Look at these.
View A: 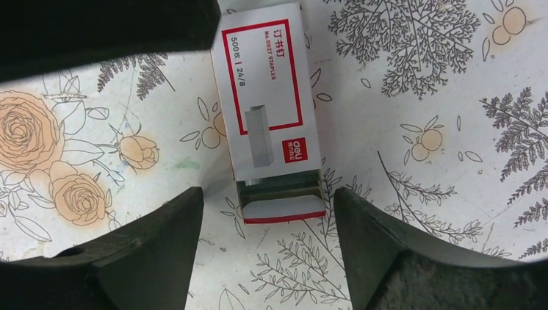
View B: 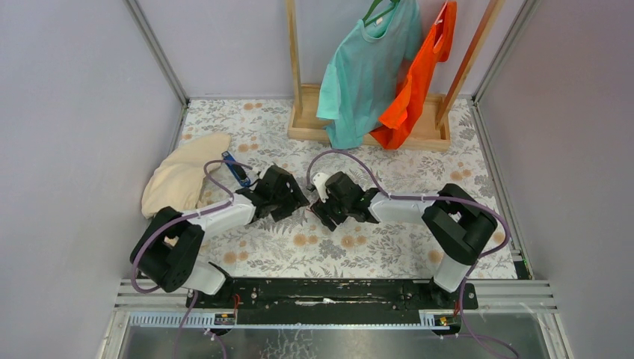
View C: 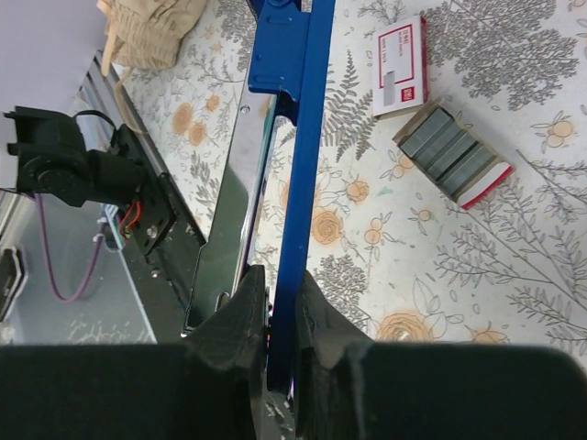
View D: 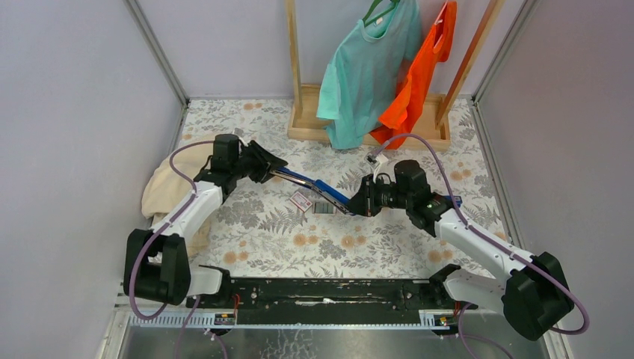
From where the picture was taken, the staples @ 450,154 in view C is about 26.5 cm away.
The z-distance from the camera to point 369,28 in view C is 32.9 cm.
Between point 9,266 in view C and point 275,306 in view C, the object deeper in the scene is point 9,266 in view C.
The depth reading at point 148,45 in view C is 49.2 cm.
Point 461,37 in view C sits 28.0 cm from the camera.
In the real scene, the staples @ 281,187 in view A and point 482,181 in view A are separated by 9.6 cm, point to point.
